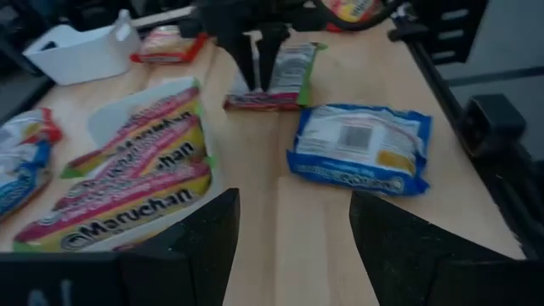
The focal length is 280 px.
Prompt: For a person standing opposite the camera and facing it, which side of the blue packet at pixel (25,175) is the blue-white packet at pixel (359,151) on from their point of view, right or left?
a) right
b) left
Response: b)

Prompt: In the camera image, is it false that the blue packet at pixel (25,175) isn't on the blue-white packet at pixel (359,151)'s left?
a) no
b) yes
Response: b)

